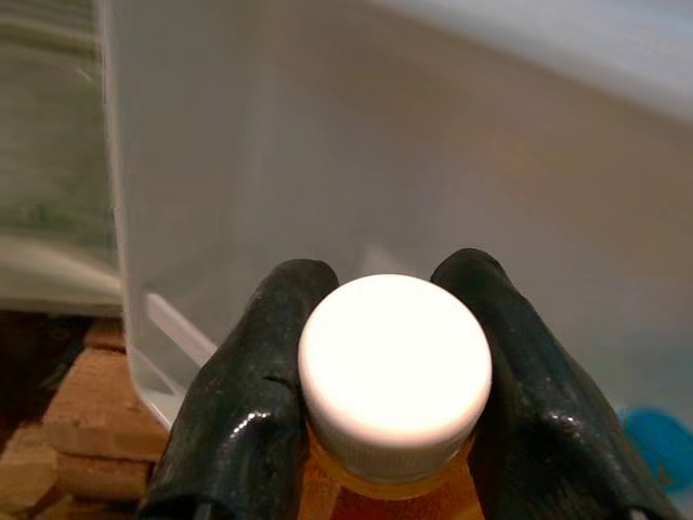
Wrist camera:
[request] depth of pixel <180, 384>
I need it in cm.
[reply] About 31.7 cm.
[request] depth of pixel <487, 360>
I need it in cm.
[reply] About 6.3 cm.
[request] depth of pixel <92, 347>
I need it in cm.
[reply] About 47.0 cm.
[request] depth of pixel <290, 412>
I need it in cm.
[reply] About 5.7 cm.
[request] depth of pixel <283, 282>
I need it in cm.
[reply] About 7.6 cm.
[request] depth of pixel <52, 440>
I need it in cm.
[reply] About 44.0 cm.
